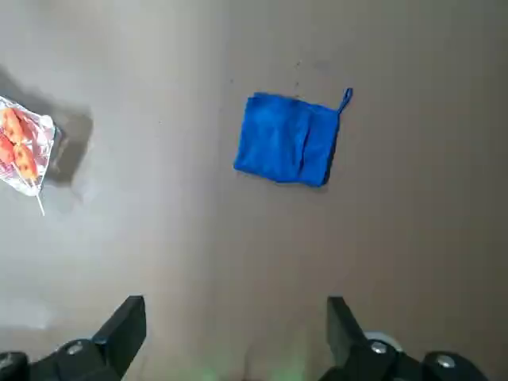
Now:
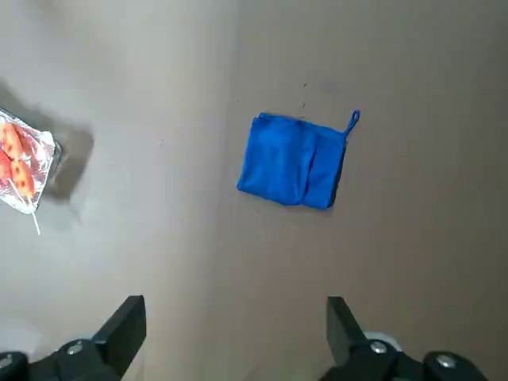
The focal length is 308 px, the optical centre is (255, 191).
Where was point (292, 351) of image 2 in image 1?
[290, 324]
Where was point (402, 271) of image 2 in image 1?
[395, 245]
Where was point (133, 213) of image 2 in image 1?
[133, 194]
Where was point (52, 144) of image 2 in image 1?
[52, 128]
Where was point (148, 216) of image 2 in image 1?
[148, 196]
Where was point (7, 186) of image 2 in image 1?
[11, 169]
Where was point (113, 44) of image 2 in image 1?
[108, 27]
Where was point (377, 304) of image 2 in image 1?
[371, 278]
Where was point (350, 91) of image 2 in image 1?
[343, 69]
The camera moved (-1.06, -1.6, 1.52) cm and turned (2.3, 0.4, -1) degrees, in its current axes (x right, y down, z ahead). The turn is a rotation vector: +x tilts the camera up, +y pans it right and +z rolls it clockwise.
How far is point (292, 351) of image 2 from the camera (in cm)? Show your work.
Same point in image 1: (290, 324)
Lens distortion: small
Corrected for the turn = (290, 324) rotated by (-2.3, -0.4, 1) degrees = (286, 339)
Disparity in y = 339 − 351 = -12 px
Pixels from centre = 339 − 191 = 148 px
Depth = (focal length × move down − pixels from centre × move ahead) / disparity = (308 × (-1.6) − 148 × 1.52) / (-12) = (-492.8 − 224.96) / (-12) = -717.76 / (-12) = 59.8 cm
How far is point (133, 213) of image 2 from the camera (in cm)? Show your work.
Same point in image 1: (133, 194)
Lens distortion: small
Corrected for the turn = (133, 194) rotated by (-2.3, -0.4, 1) degrees = (130, 204)
Disparity in y = 204 − 213 = -9 px, too small to triangulate
Estimated depth ≈ 58.3 cm
